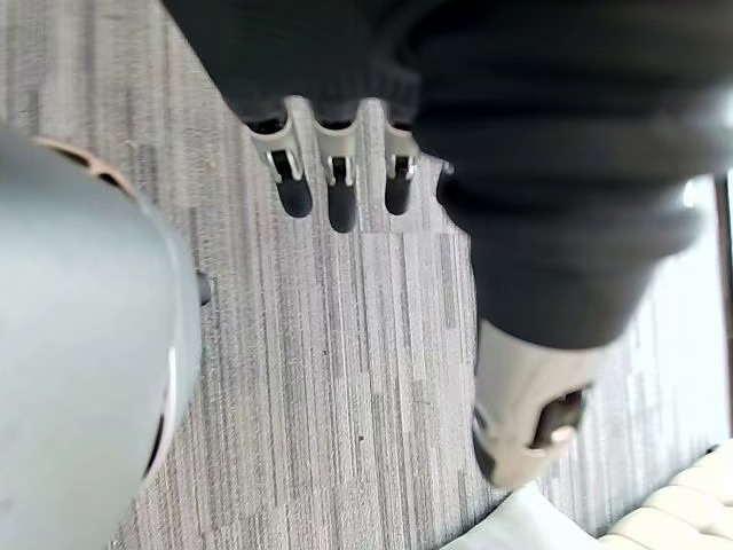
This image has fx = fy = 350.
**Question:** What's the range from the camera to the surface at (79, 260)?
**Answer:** About 0.073 m.

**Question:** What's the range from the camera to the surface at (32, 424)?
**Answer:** About 0.069 m.

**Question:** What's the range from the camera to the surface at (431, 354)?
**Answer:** About 0.751 m.

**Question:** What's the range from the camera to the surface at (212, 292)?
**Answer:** About 0.533 m.

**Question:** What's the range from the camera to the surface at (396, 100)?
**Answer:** About 0.073 m.

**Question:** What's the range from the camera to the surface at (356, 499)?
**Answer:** About 0.649 m.

